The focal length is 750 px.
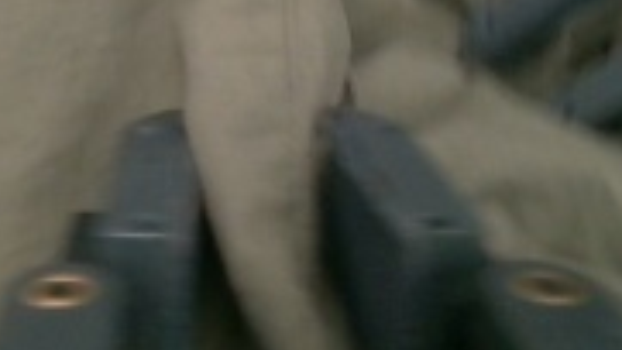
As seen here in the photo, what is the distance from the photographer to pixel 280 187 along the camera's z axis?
0.104m

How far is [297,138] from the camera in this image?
110 millimetres

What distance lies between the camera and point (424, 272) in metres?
0.079

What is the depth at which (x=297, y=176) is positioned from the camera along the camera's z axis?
4.18 inches
